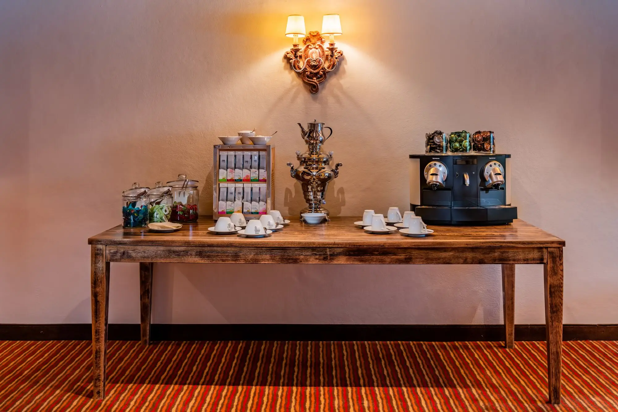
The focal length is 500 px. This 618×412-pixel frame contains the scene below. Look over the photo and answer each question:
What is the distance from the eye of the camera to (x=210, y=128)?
2674 mm

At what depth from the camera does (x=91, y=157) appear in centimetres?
268

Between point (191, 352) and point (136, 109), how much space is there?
131cm

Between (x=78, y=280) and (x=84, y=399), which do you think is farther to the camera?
(x=78, y=280)

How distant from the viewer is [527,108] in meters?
2.62

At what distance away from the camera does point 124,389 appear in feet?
7.13

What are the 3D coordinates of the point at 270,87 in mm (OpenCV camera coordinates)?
(-203, -630, 2656)

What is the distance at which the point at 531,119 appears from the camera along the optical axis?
8.61 ft

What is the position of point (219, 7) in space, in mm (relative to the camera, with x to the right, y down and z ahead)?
(-470, -1040, 2617)

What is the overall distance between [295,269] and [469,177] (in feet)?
3.42

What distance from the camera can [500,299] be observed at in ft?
8.93

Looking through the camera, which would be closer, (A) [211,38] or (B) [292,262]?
(B) [292,262]

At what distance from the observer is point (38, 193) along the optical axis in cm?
270

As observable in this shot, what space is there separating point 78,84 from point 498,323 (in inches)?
102

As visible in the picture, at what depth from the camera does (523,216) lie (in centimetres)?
268

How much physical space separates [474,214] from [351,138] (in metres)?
0.78

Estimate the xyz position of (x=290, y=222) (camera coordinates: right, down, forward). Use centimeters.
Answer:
(-9, 8, 244)

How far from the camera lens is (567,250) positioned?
8.83 feet

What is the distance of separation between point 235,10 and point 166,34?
39cm

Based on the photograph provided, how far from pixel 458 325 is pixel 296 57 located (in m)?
1.68
